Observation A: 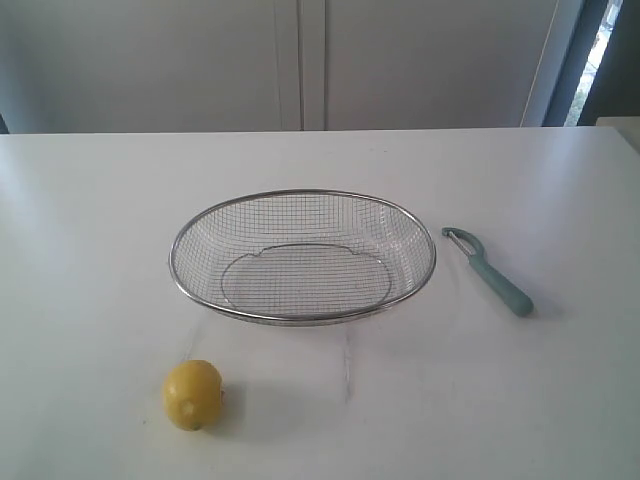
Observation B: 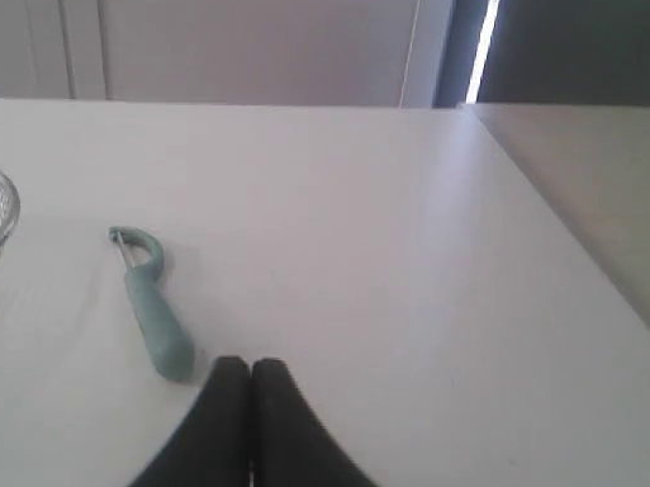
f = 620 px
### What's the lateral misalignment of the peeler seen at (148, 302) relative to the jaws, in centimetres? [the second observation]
left: 5.7

